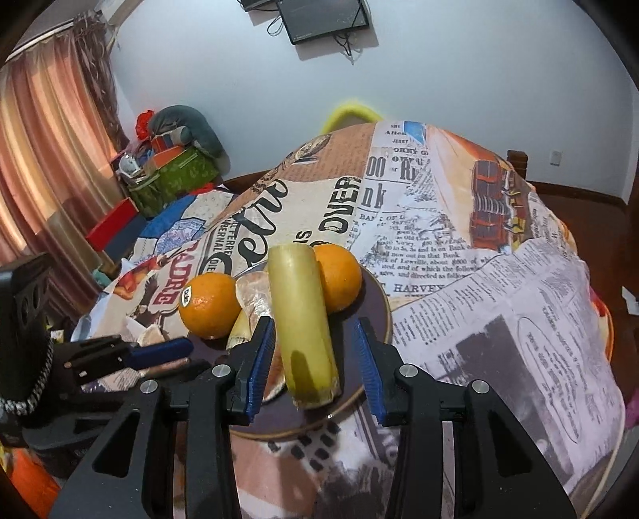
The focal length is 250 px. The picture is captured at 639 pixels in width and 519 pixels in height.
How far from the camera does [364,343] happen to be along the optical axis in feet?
0.32

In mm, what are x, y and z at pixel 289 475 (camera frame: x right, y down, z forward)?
(-15, 142, 121)

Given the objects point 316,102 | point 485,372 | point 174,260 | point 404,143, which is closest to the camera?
point 485,372

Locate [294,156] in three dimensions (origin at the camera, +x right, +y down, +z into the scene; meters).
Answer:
(-0.039, -0.250, 0.530)

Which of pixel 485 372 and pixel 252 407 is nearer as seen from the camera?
pixel 252 407

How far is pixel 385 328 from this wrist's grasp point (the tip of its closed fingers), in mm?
70

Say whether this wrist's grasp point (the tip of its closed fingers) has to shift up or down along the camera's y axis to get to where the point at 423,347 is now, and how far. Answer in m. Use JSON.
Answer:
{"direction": "down", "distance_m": 0.026}

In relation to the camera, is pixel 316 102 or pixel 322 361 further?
pixel 316 102

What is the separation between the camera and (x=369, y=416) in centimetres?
14.2

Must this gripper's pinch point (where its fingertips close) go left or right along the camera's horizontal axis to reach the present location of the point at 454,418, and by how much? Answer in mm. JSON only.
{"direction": "right", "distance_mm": 44}

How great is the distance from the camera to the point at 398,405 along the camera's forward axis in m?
0.06

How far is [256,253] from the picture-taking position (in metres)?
0.34

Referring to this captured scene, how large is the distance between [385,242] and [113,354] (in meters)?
0.29

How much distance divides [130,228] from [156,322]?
3.060 ft

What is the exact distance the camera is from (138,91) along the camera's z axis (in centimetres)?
121.1

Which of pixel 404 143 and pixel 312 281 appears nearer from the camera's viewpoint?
pixel 312 281

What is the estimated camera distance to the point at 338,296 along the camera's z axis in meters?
0.19

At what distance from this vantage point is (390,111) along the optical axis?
3.478 feet

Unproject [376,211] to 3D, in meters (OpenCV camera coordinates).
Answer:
(0.091, -0.076, 0.338)

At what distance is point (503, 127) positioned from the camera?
0.86m

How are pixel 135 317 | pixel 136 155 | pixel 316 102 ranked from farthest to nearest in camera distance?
pixel 136 155 > pixel 316 102 > pixel 135 317

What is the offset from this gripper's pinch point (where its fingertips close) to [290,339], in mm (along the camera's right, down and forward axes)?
(-15, 11, 24)

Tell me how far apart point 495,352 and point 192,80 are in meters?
1.85

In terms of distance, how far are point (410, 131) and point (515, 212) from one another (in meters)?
0.28

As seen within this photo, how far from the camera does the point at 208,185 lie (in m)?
1.01

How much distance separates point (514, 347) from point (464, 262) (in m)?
0.10

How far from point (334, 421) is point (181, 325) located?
0.20m
